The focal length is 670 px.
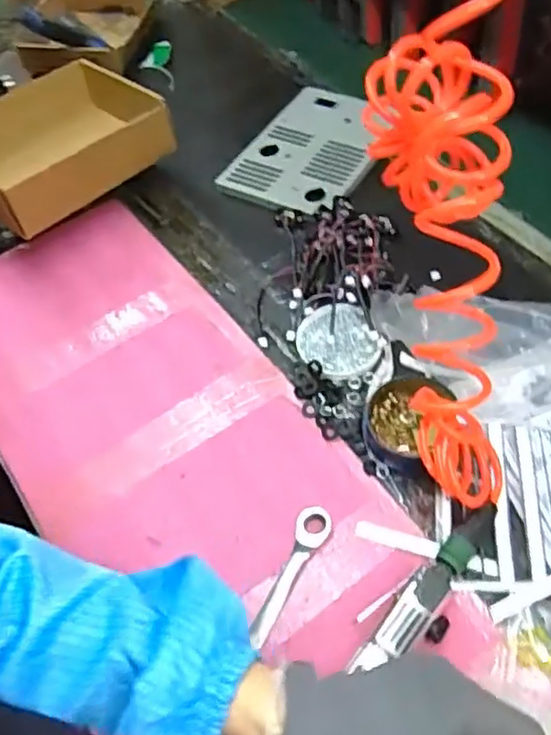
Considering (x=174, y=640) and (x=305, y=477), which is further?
(x=305, y=477)

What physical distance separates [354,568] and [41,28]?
104.6cm

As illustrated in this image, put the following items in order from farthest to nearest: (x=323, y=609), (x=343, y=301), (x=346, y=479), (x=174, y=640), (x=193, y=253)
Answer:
(x=193, y=253) → (x=343, y=301) → (x=346, y=479) → (x=323, y=609) → (x=174, y=640)

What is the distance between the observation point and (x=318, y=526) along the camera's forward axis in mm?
652

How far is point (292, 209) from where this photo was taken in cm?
92.5

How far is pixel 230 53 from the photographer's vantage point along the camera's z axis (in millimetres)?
1223

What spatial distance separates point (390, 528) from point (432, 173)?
33.3cm

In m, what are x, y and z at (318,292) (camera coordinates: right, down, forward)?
(0.056, -0.093, 0.815)

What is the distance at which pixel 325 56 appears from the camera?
1241mm

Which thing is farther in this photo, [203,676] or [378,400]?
[378,400]

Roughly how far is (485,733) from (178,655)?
154 millimetres

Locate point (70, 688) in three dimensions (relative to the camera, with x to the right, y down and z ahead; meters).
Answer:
(-0.096, 0.153, 0.350)

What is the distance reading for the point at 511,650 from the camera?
56.2 centimetres

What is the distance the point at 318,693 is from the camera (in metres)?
0.348

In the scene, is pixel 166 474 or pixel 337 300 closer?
pixel 166 474

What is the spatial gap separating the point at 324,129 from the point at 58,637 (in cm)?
85.8

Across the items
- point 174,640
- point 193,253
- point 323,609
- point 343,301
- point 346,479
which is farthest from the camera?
point 193,253

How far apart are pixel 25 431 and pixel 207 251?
0.331 meters

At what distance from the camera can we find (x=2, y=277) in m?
0.952

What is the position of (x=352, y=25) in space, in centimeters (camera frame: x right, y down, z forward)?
(14.3, -62.7, 117.5)

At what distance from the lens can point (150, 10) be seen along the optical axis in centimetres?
130.9

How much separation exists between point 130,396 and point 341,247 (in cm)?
31.6

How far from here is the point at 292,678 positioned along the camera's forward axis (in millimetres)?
359
